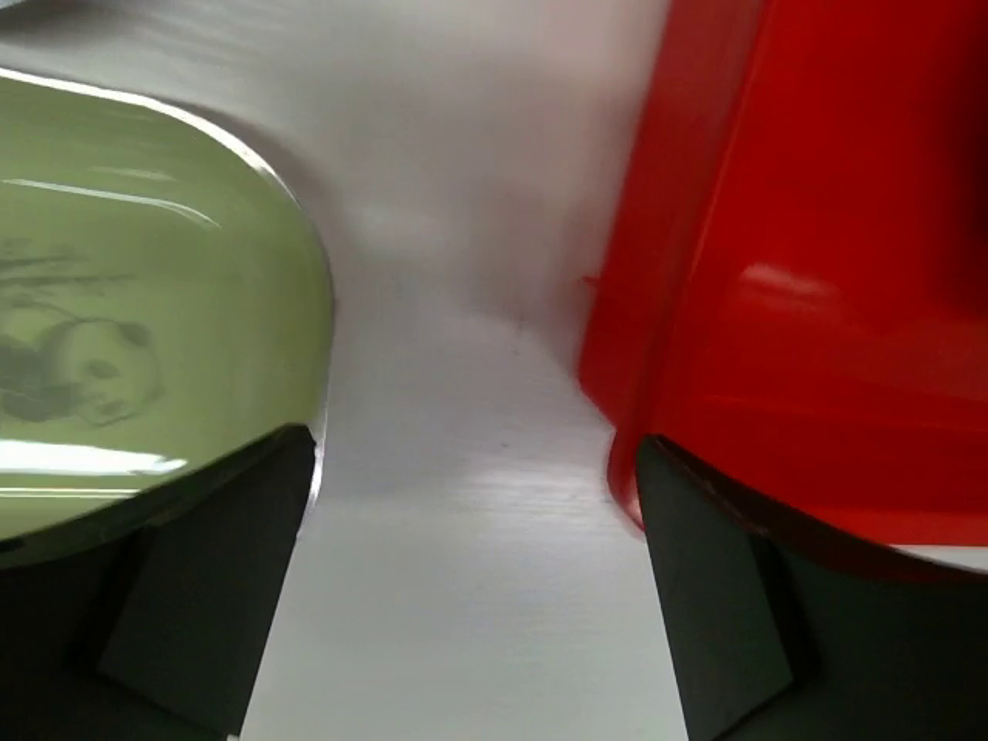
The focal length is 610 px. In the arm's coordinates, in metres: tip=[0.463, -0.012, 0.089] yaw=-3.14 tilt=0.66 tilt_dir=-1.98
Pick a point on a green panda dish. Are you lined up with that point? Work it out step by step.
Green panda dish: at (165, 301)
Going straight down, the gripper lands at: (420, 370)
Gap right in the image ≈ -0.077 m
Gap up in the image ≈ 0.028 m
Image right, in the arm's axes = (cos(yaw), sin(yaw)) = (cos(-3.14), sin(-3.14)) = (-1.000, -0.002)
Image up, in the arm's axes = (-sin(yaw), cos(yaw)) = (0.002, -1.000)
Move = gap right × image right + gap up × image up = -0.077 × (-1.000, -0.002) + 0.028 × (0.002, -1.000) = (0.077, -0.028) m
Goal = tip + move = (0.463, -0.012) + (0.077, -0.028) = (0.540, -0.040) m
Length of the move = √(0.077² + (-0.028)²) = 0.082 m
Lined up (within 0.02 m)? 0.082 ≥ 0.02, so no
